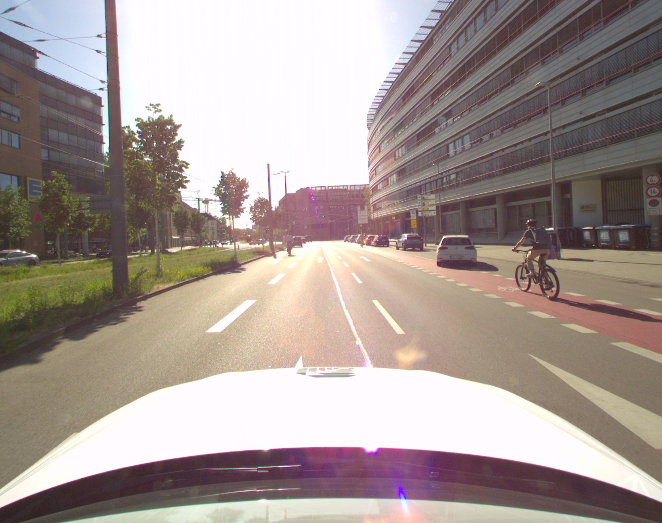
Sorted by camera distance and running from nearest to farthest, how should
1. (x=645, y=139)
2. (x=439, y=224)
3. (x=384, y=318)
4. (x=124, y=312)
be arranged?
(x=384, y=318)
(x=124, y=312)
(x=645, y=139)
(x=439, y=224)

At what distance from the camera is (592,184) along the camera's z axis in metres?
23.4

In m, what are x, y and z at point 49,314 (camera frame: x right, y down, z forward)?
(-5.29, 0.98, 6.56)

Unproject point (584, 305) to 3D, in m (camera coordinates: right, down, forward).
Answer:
(5.15, 0.86, 7.44)

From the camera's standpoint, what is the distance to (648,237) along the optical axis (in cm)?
1835

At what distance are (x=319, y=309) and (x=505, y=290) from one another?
5.18 metres

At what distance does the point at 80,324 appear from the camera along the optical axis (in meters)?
6.19

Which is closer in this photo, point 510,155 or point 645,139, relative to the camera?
point 645,139

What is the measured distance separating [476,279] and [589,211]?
17739 millimetres

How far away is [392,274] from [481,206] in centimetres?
2426

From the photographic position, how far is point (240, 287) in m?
10.8

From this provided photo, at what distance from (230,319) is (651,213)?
71.9 feet

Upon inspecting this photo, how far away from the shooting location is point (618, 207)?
23.2 metres

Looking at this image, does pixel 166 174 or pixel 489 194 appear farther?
pixel 489 194

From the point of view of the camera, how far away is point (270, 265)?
18400 mm

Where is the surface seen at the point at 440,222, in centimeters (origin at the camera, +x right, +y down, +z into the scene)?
(1283, -464, 4191)

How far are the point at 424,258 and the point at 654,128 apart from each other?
41.5 feet

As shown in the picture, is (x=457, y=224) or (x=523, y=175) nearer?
(x=523, y=175)

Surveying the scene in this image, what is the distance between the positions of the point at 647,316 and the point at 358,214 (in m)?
73.0

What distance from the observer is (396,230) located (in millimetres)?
58200

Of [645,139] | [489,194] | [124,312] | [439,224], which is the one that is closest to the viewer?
[124,312]

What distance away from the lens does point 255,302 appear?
8419mm

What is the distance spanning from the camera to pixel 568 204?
24.2m
